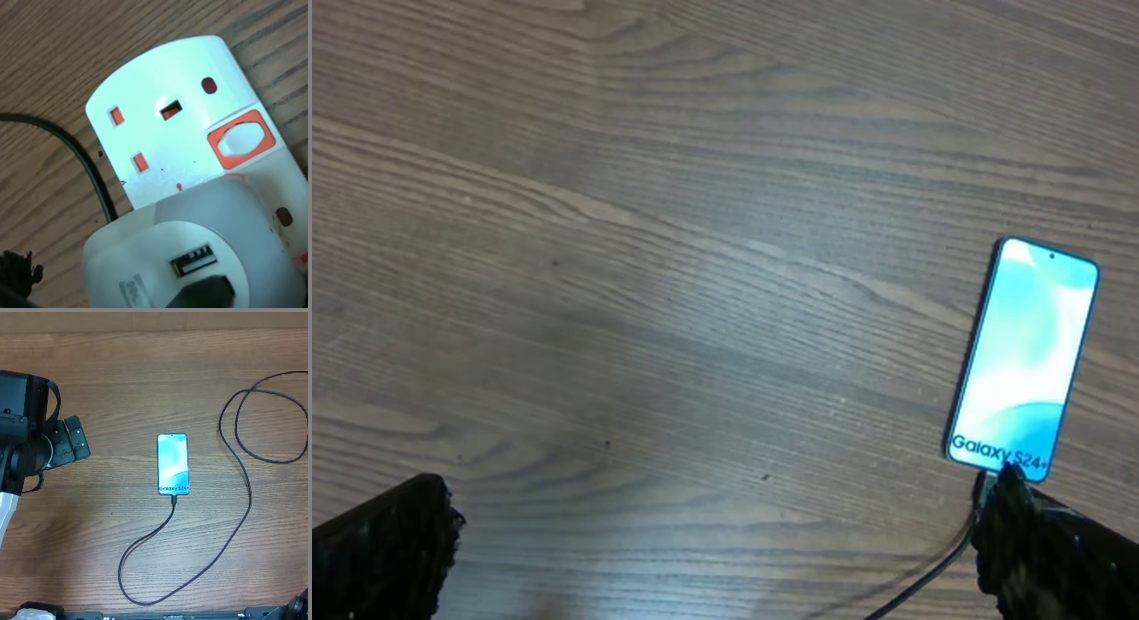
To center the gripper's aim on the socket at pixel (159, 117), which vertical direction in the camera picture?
up
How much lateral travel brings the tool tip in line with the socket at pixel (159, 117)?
0.006 m left
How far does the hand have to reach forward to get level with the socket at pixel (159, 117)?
around 0.043 m
